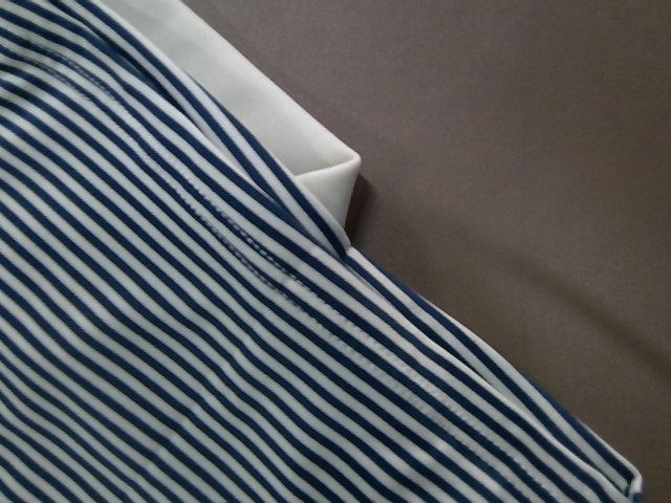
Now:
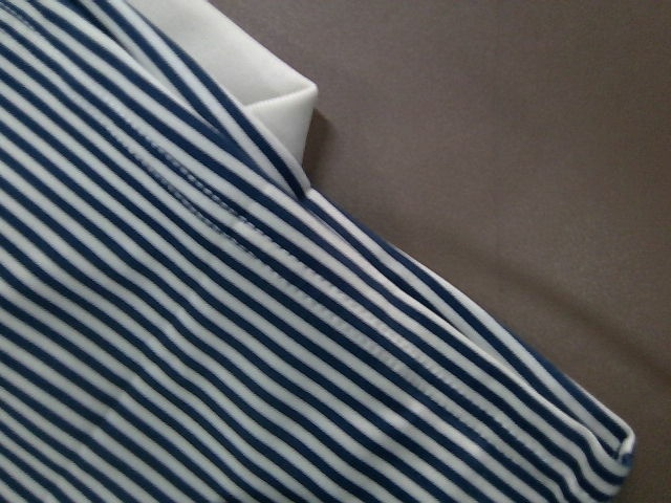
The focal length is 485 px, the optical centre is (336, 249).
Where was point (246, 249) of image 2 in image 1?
[295, 303]
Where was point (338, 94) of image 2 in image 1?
[379, 159]
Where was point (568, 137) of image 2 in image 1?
[591, 200]
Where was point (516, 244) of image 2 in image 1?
[540, 298]
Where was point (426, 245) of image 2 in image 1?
[456, 297]
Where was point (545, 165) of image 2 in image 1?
[569, 225]
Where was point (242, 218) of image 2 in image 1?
[292, 276]
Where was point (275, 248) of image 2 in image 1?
[320, 303]
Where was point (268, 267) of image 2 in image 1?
[314, 319]
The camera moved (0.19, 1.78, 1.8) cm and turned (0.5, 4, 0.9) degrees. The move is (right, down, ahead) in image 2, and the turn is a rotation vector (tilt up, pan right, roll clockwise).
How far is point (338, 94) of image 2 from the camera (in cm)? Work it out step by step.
Same point in image 1: (379, 159)
Lens distortion: small
With the camera's turn undone = (379, 159) rotated by (-0.5, -4, -0.9) degrees = (344, 163)
Disparity in y = 163 - 94 = 69 px
Pixels from centre = 163 - 249 = -86 px
Depth = (focal length · move down - pixels from centre · move ahead) / disparity = (485 · 1.78 - (-86) · 1.8) / 69 = (863.3 - (-154.8)) / 69 = 1018.1 / 69 = 14.8 cm
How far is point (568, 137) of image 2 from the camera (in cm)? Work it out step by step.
Same point in image 1: (591, 200)
Lens distortion: small
With the camera's turn undone = (591, 200) rotated by (-0.5, -4, -0.9) degrees = (548, 202)
Disparity in y = 202 - 137 = 65 px
Pixels from centre = 202 - 249 = -47 px
Depth = (focal length · move down - pixels from centre · move ahead) / disparity = (485 · 1.78 - (-47) · 1.8) / 65 = (863.3 - (-84.6)) / 65 = 947.9 / 65 = 14.6 cm
